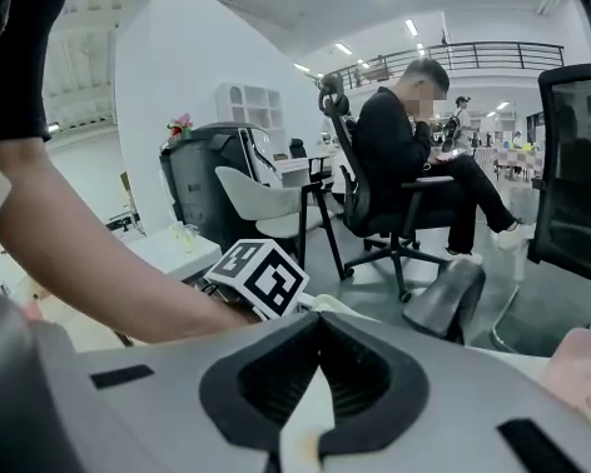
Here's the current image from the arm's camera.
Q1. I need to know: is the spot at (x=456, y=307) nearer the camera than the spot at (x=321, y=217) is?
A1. Yes.

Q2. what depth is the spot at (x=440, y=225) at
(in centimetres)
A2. I'd say 74.7 cm.

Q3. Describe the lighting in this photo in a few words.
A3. Bright, cool indoor lighting.

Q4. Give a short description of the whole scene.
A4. A wide-angle view shows a bright, open indoor workspace with white walls, office chairs and a railed upper level. A person in dark clothes sits in a black office chair with their face blurred out. In the foreground are a grey gripper with black jaws, a bare forearm and a cube with black-and-white markers.

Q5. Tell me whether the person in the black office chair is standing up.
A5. No, the person is sitting down.

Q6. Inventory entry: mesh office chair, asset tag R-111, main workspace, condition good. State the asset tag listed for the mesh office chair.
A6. The asset tag listed for the mesh office chair is R-111.

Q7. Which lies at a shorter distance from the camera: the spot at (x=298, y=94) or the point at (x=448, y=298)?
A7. The point at (x=448, y=298) sits closer.

